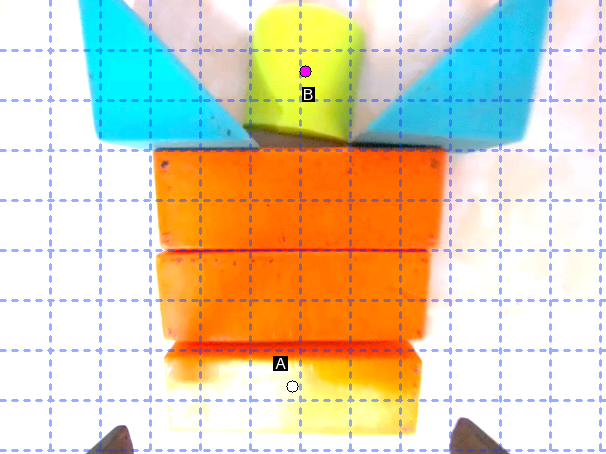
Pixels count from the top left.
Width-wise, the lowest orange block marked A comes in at 3.0 cm.
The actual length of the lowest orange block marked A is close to 8.7 cm.
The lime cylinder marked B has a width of 3.3 cm.
